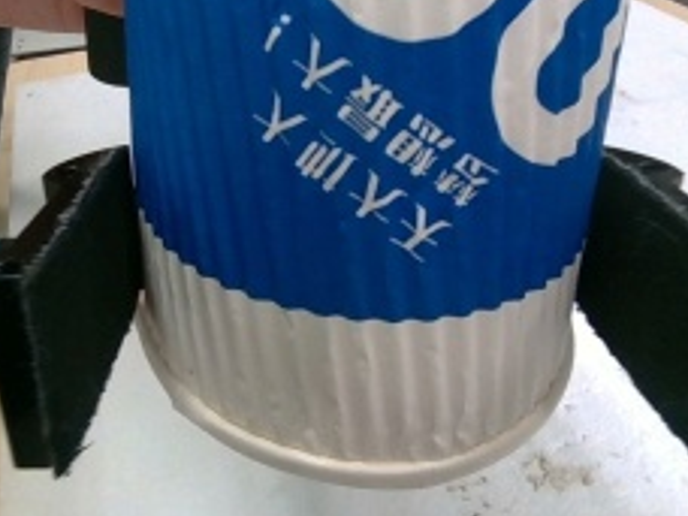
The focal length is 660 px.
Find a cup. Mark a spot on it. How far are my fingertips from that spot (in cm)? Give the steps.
Where the fingertips would meet: pixel (353, 263), depth ≈ 11.2 cm
Cup: pixel (378, 4), depth ≈ 6.9 cm
Ahead = object depth - fingertip depth = 6.9 - 11.2 = -4.3 cm
Right of the fingertips ≈ -0.1 cm
Down from the fingertips ≈ -3.0 cm
Distance = √(ahead² + right² + down²) = √((-4.3)² + (-0.1)² + (-3.0)²) = 5.2 cm
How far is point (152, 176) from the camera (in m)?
0.091
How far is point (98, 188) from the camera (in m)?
0.094
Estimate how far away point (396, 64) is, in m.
0.072
